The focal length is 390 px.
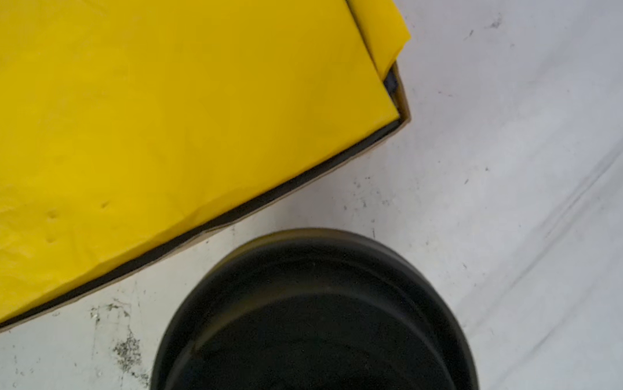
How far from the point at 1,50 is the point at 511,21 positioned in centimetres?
24.6

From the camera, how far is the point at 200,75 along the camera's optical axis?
0.169 metres

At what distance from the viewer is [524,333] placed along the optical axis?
210 millimetres

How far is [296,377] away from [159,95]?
131 millimetres

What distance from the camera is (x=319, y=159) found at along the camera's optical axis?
0.164 m

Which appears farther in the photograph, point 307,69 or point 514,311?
point 514,311

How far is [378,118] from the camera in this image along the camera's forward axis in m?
0.160

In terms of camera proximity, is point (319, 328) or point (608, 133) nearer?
point (319, 328)

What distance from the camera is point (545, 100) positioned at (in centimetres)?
21.2

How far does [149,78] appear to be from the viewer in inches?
6.69

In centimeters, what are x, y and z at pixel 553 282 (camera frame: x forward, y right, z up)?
(21.0, 13.1, -4.5)

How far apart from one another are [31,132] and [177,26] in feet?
0.253

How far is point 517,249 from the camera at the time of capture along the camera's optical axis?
0.211m

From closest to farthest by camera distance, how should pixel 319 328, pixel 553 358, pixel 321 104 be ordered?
pixel 319 328, pixel 321 104, pixel 553 358

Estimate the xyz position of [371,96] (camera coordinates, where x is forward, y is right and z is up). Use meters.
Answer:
(0.162, 0.024, 0.037)

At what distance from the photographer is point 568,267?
21.1 centimetres

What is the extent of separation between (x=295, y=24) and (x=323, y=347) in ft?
0.426

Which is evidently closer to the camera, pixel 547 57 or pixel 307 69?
pixel 307 69

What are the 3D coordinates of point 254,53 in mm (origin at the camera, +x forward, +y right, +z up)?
(169, -25, 56)

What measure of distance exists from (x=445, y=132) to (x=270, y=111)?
0.100 m

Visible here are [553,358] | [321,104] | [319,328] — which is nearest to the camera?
[319,328]

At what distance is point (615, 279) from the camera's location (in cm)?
21.0

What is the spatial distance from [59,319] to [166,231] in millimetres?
100
